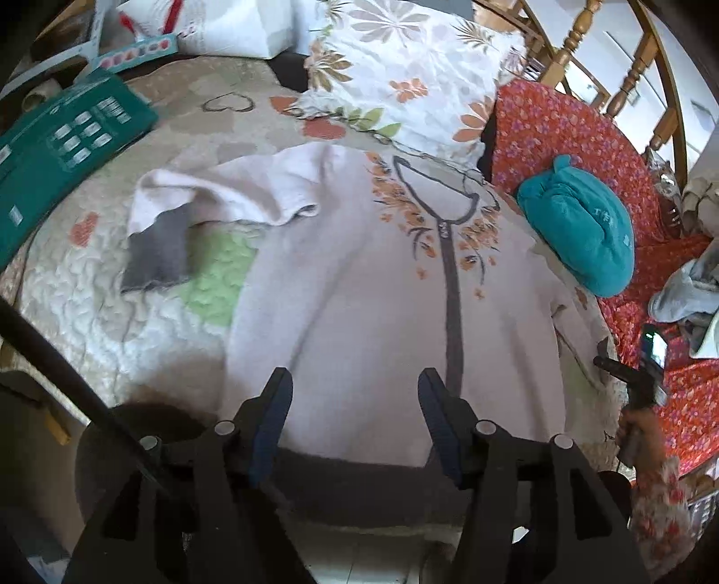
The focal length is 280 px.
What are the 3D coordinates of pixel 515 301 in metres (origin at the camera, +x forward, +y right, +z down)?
(0.330, 0.218, 0.001)

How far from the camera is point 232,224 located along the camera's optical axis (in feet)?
0.79

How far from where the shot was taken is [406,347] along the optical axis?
23.6 centimetres

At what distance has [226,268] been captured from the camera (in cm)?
21.1

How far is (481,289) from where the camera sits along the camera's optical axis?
0.32 m

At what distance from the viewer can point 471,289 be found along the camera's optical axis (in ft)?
1.03

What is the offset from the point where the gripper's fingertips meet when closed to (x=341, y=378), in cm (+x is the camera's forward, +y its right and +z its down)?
(6.9, -1.0, 2.3)

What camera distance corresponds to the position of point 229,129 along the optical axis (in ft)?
1.08

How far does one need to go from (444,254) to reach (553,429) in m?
0.26

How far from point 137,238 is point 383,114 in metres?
0.47

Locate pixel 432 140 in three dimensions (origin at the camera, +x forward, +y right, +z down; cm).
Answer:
(47.6, 15.8, -32.6)

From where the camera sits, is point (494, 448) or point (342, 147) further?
point (342, 147)

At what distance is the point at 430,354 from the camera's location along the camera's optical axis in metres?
0.24

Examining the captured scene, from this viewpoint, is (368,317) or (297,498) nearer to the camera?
(297,498)

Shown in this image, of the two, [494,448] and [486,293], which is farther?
[486,293]

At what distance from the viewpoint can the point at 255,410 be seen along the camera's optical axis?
0.08 m

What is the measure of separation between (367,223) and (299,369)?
20.1 centimetres

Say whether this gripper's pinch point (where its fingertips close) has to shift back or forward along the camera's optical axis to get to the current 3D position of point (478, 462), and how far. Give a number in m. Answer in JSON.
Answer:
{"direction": "back", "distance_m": 0.069}

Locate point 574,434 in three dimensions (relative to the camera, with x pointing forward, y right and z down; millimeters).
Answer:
(243, 286, 175)

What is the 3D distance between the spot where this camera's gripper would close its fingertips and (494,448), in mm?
79

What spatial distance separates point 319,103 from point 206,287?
0.44 metres

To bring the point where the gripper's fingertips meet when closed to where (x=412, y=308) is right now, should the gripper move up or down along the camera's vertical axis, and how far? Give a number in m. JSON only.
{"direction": "up", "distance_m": 0.028}

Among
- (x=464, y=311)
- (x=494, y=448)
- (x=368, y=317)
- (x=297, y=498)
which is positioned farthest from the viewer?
(x=464, y=311)

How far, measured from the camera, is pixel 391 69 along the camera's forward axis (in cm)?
40.0

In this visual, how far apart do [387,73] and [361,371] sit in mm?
541

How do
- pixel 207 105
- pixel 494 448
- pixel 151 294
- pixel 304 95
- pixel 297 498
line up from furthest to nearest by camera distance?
pixel 304 95 > pixel 207 105 > pixel 151 294 > pixel 297 498 > pixel 494 448

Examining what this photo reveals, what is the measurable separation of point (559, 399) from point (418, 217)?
31.1 cm
